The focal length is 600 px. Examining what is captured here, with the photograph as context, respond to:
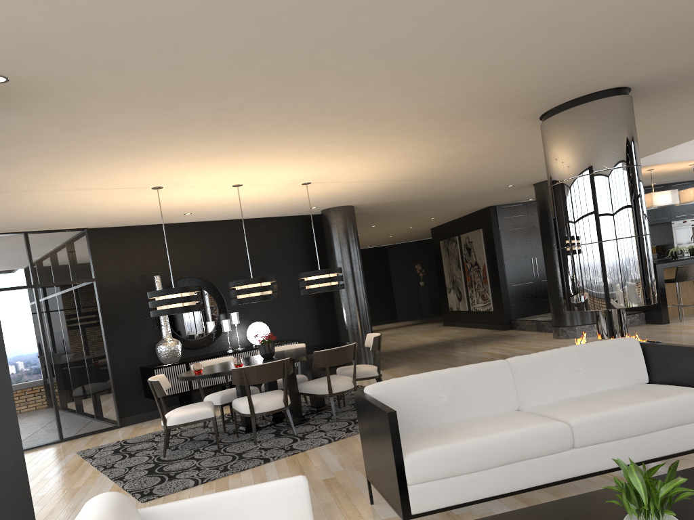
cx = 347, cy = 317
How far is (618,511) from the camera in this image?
242cm

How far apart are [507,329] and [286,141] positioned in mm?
9062

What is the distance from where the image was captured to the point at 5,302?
745 centimetres

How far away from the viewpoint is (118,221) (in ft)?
25.7

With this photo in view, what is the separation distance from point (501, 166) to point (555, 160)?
2.75 metres

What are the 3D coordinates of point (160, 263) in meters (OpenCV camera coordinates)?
(-2.67, -0.77, 8.57)

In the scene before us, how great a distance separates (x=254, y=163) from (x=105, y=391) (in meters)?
4.13

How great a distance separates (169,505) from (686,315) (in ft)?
37.0

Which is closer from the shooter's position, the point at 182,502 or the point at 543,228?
the point at 182,502

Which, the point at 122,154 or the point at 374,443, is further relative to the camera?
the point at 122,154

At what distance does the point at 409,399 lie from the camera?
145 inches

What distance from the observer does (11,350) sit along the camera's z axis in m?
7.47

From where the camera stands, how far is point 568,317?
10.2m

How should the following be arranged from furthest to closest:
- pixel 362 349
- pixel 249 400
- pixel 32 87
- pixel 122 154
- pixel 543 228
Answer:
1. pixel 543 228
2. pixel 362 349
3. pixel 249 400
4. pixel 122 154
5. pixel 32 87

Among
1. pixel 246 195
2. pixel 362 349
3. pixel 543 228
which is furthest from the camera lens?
pixel 543 228

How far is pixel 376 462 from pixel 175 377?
5.14 metres

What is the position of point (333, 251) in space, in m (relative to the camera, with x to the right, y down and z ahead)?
(-0.21, -1.06, 9.62)

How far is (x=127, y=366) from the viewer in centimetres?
825

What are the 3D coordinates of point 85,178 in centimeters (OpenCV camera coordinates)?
(-235, -124, 536)

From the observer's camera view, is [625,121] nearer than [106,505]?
No

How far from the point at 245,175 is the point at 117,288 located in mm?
3101

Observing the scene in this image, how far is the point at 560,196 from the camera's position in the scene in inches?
214

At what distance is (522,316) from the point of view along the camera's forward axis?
13132mm
